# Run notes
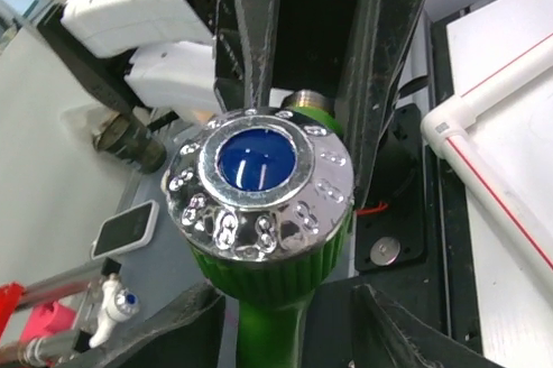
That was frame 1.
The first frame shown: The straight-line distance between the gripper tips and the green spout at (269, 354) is 1.2 inches.
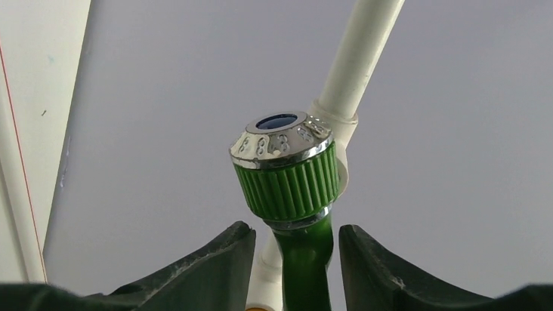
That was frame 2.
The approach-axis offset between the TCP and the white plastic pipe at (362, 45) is 3.6 inches.
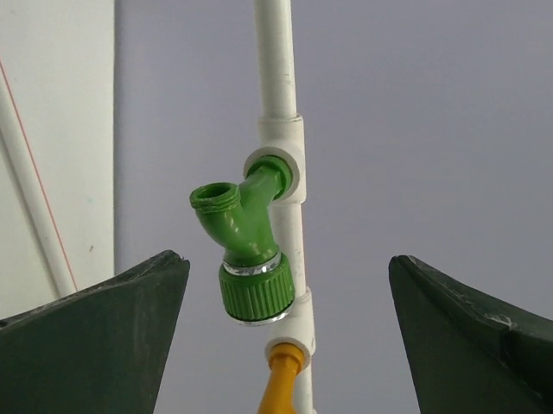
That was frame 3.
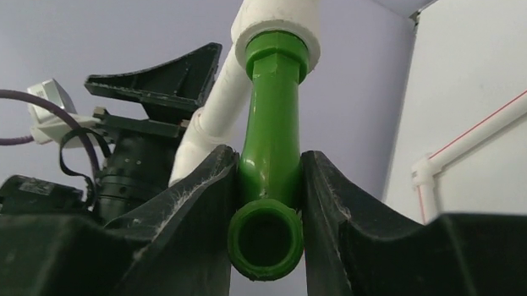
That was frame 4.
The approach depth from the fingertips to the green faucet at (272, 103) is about 0.3 inches.
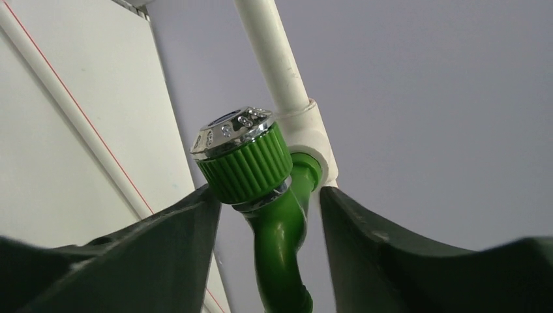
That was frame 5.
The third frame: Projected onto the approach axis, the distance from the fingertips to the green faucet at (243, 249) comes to 0.4 inches.
